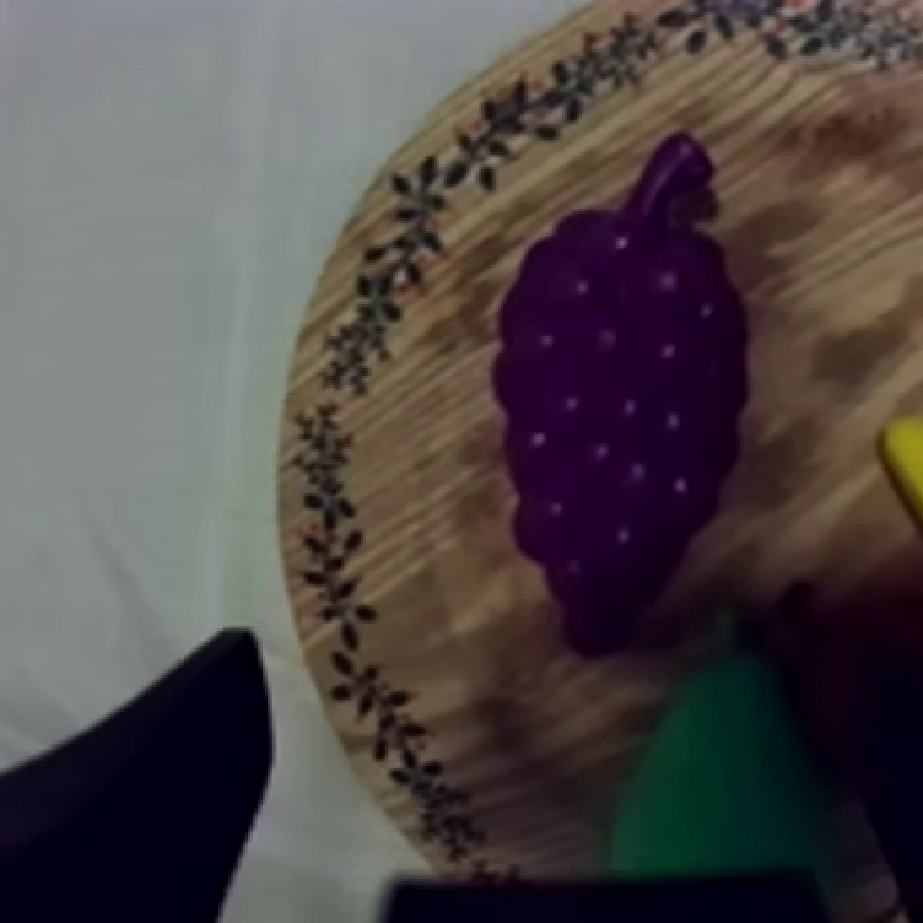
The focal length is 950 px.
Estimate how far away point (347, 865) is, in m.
0.335
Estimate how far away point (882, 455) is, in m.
0.251
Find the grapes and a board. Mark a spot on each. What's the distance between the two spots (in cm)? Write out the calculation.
Grapes: pixel (617, 418), depth: about 23.5 cm
Board: pixel (894, 268), depth: about 25.4 cm
Gap across the image: about 9.4 cm
Depth gap = 25.4 - 23.5 = 1.9 cm
Distance = sqrt(gap across the image^2 + depth gap^2) = sqrt(9.4^2 + 1.9^2) = 9.6 cm
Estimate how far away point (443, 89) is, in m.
0.307
